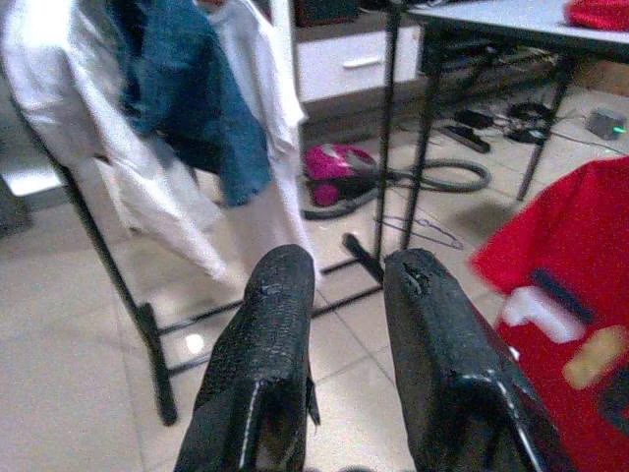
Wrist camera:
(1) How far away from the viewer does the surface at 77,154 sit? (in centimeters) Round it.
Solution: Around 58 cm
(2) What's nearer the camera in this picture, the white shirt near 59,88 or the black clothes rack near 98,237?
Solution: The white shirt
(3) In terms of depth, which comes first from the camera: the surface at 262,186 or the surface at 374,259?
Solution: The surface at 262,186
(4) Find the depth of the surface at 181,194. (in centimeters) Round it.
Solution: Around 67 cm
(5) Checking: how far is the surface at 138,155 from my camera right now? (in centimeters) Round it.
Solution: Around 55 cm
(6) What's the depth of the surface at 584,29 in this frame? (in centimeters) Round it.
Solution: Around 67 cm
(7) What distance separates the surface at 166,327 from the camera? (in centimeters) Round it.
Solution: Around 107 cm
